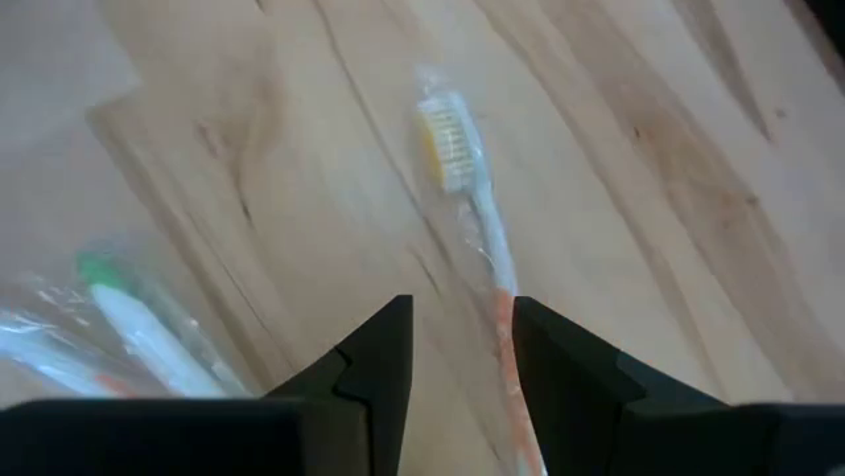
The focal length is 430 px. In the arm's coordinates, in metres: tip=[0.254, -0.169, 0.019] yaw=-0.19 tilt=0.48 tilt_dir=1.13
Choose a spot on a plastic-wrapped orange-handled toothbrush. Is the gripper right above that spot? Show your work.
Plastic-wrapped orange-handled toothbrush: pixel (477, 226)
Spot straight below the gripper: (442, 305)
Error right in the image ≈ 0.011 m
Error up in the image ≈ 0.026 m
Image right, in the arm's axes = (cos(yaw), sin(yaw)) = (cos(-0.19), sin(-0.19)) = (0.982, -0.189)
Image up, in the arm's axes = (-sin(yaw), cos(yaw)) = (0.189, 0.982)
Move = error right × image right + error up × image up = 0.011 × (0.982, -0.189) + 0.026 × (0.189, 0.982) = (0.016, 0.023) m
Target = tip + move = (0.254, -0.169) + (0.016, 0.023) = (0.270, -0.146) m
Distance to move = √(0.016² + 0.023²) = 0.028 m
Lined up (within 0.02 m)? 0.028 ≥ 0.02, so no
